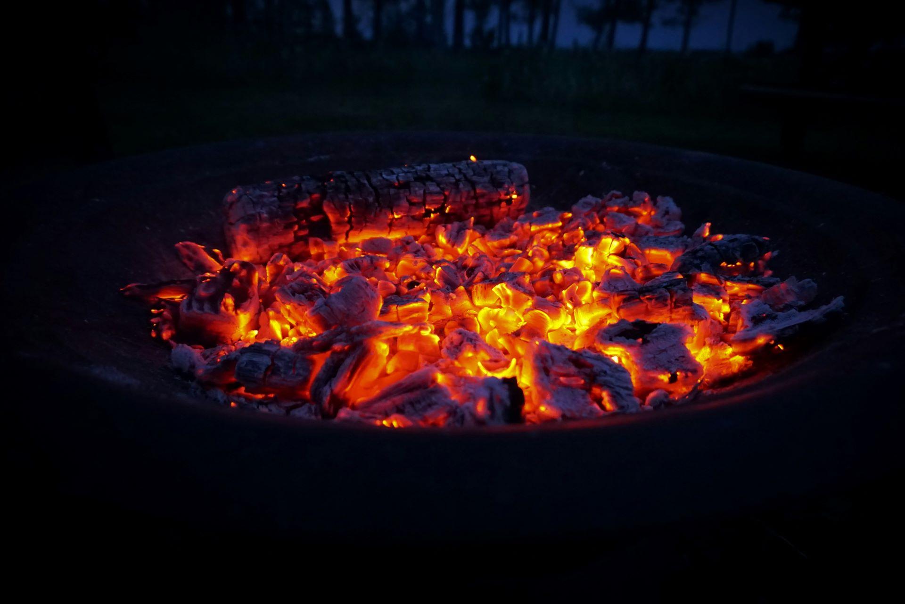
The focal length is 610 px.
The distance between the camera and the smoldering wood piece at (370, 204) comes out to 56.1 centimeters.
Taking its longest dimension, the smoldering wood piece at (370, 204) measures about 28.0 centimeters.
